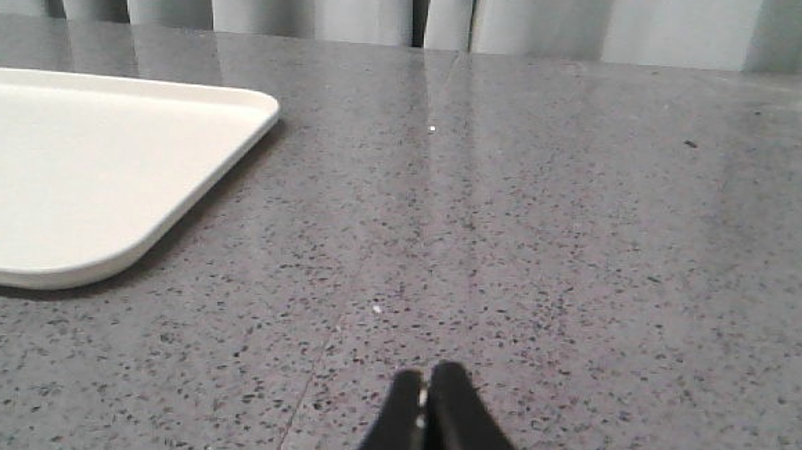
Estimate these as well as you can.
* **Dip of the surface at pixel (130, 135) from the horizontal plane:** 1°
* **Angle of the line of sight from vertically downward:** 61°
